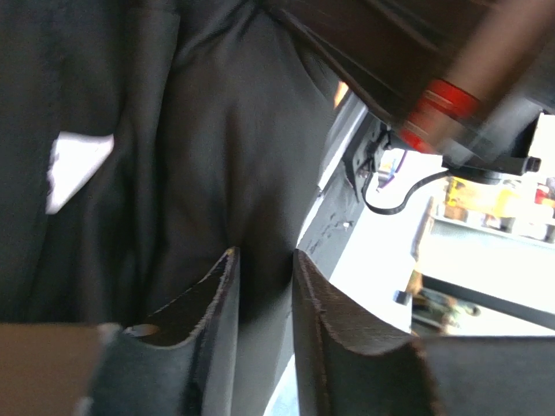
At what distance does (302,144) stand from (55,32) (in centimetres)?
9.3

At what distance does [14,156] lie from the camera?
0.116 m

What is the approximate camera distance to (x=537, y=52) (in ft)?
0.263

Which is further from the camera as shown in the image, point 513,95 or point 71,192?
point 71,192

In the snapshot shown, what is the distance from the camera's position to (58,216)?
13.1cm

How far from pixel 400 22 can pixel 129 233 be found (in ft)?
0.402

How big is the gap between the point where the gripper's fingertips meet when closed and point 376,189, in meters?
0.341

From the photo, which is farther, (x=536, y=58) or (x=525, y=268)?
(x=525, y=268)

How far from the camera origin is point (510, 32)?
0.287 feet

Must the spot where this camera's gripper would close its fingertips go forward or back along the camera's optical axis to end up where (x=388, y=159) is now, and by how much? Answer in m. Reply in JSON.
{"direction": "forward", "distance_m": 0.328}

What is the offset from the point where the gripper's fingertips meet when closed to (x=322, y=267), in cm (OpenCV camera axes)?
(4.7, 3.7, 21.4)

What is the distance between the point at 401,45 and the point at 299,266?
0.249 feet

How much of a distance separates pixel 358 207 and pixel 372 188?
5.7 centimetres

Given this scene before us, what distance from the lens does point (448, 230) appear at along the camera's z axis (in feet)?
11.730

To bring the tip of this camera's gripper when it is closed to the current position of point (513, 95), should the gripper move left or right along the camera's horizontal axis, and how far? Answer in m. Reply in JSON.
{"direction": "right", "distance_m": 0.057}

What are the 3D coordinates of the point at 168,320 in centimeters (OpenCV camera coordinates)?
(-2.3, 2.4, 7.7)

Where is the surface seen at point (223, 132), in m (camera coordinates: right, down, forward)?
(-0.021, -0.029, 0.143)

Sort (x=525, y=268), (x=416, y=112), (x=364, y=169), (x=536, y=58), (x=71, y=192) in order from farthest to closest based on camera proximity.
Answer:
(x=525, y=268) > (x=364, y=169) > (x=71, y=192) > (x=416, y=112) > (x=536, y=58)

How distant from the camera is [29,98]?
0.115 metres

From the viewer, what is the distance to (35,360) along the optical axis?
0.031 m

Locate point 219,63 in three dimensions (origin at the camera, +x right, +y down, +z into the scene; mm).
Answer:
(-22, -54, 141)

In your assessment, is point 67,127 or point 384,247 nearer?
point 67,127

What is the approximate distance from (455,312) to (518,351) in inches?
156.95

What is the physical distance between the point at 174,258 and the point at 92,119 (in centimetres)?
6.0

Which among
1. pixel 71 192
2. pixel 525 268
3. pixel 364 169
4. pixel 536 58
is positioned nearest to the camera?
pixel 536 58

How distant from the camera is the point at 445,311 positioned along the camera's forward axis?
3.567 m

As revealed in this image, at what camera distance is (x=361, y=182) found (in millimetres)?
386
